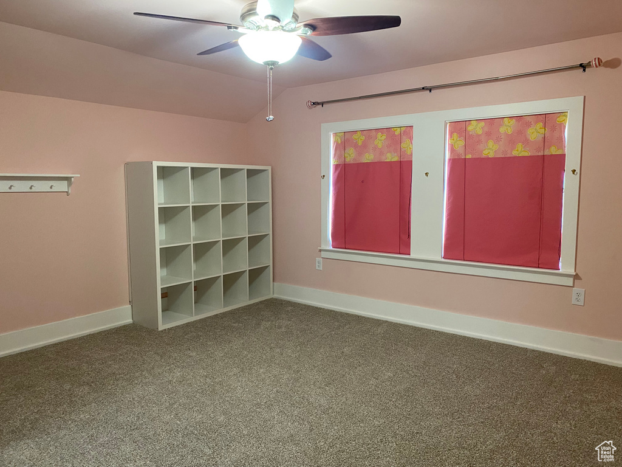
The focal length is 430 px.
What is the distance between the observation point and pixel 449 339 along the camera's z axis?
3.34m

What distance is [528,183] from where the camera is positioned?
3096mm

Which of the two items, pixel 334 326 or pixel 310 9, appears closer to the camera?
pixel 310 9

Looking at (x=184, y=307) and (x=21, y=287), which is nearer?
(x=21, y=287)

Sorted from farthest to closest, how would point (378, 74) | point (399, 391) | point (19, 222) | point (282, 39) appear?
point (378, 74) > point (19, 222) > point (399, 391) > point (282, 39)

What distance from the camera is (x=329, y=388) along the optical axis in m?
2.52

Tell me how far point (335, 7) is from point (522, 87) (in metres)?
1.58

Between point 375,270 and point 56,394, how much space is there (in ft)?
8.47

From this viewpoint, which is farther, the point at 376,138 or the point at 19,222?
the point at 376,138

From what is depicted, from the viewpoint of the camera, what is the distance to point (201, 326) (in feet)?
11.9

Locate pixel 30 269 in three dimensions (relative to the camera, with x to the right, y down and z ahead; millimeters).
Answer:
(-2088, 265, 3188)

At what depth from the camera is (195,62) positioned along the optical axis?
3369mm

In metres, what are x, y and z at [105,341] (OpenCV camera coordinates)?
(-1.59, 0.84, 3.31)

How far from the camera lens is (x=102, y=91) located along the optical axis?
11.1 feet

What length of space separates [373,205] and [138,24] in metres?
2.29

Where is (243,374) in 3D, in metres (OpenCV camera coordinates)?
(-0.43, 0.90, 2.72)

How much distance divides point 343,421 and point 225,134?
3.30 m

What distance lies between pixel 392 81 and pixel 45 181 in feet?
9.40

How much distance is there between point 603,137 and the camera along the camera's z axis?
2.81 m

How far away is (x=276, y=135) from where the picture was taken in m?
4.48

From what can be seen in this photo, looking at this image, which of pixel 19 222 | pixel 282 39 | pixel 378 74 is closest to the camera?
pixel 282 39

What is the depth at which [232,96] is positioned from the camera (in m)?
4.13

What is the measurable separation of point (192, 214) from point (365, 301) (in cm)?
182
